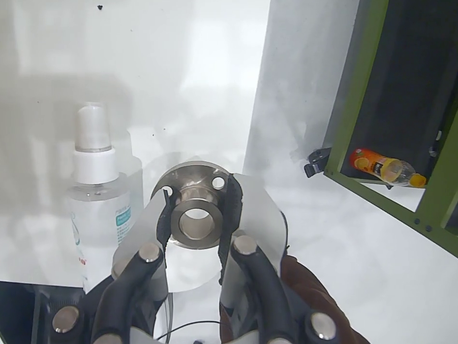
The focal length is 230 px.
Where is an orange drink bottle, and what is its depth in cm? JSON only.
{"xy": [382, 169], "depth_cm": 57.1}
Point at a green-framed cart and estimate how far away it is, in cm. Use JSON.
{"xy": [406, 92], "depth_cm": 59.3}
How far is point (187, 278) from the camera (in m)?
0.209
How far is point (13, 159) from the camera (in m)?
0.163
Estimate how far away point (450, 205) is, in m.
0.353
